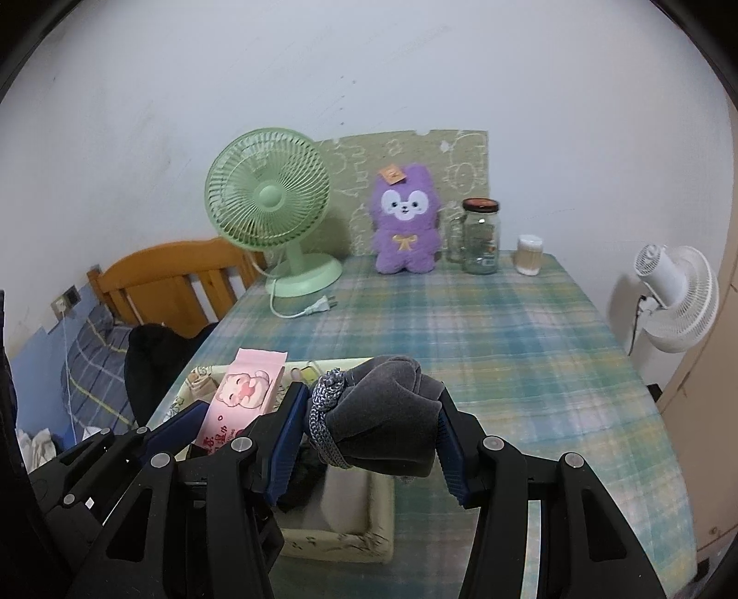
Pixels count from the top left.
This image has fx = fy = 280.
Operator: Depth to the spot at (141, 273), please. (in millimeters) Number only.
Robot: 755
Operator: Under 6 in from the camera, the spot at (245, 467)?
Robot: yes
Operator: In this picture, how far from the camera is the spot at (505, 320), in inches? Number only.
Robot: 15.9
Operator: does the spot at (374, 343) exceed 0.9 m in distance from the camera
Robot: no
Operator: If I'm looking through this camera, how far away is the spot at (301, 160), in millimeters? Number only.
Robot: 394
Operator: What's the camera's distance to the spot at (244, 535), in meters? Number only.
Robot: 0.044
